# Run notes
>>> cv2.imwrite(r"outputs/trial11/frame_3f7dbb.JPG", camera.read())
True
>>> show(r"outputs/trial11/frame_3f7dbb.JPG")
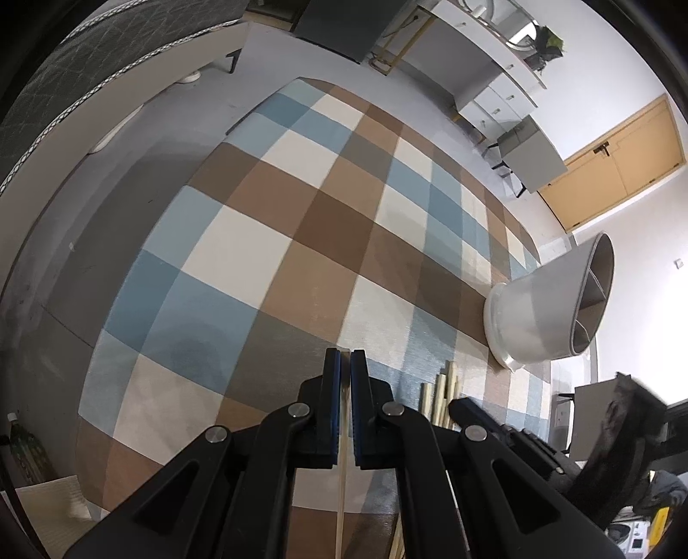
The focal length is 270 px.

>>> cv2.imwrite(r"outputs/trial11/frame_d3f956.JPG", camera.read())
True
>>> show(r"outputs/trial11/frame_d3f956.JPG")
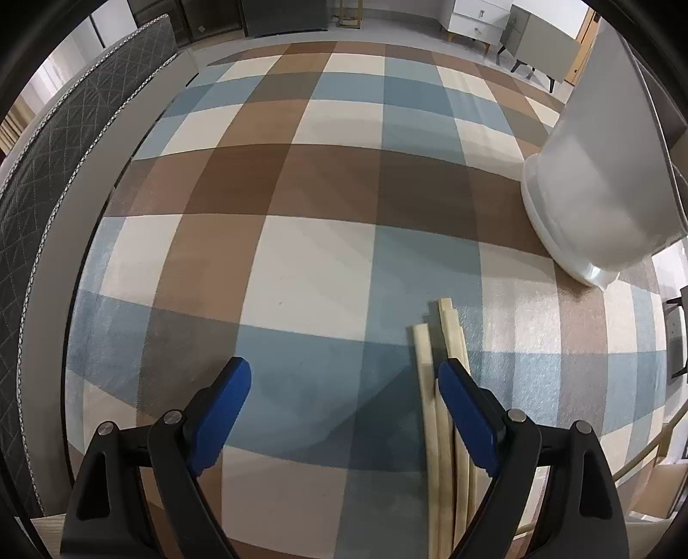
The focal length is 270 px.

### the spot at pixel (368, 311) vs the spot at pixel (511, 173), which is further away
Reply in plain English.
Ranking the spot at pixel (368, 311) and the spot at pixel (511, 173) by depth, the farther comes out as the spot at pixel (511, 173).

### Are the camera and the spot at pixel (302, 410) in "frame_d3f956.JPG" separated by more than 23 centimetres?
No.

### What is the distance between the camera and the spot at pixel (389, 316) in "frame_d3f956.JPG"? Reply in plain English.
The distance from the camera to the spot at pixel (389, 316) in "frame_d3f956.JPG" is 12.6 centimetres.

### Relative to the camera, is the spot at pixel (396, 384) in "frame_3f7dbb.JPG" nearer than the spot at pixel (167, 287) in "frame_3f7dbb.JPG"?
No.

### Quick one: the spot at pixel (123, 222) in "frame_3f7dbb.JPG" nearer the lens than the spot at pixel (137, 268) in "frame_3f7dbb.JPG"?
No.

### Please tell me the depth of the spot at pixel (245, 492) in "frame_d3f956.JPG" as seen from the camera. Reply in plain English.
The distance between the lens and the spot at pixel (245, 492) in "frame_d3f956.JPG" is 9.9 centimetres.

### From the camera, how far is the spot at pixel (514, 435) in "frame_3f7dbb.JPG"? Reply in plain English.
Judging by eye, the spot at pixel (514, 435) in "frame_3f7dbb.JPG" is 15.9 centimetres from the camera.

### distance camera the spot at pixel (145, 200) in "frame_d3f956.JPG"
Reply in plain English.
From where the picture was taken, the spot at pixel (145, 200) in "frame_d3f956.JPG" is about 15.0 centimetres away.

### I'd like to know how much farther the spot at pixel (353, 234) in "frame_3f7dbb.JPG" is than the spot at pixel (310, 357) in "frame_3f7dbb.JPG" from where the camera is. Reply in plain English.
Along the depth axis, the spot at pixel (353, 234) in "frame_3f7dbb.JPG" lies beyond the spot at pixel (310, 357) in "frame_3f7dbb.JPG" by 5.1 centimetres.

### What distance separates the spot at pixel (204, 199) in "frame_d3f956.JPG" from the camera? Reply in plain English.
The spot at pixel (204, 199) in "frame_d3f956.JPG" has a depth from the camera of 14.8 centimetres.

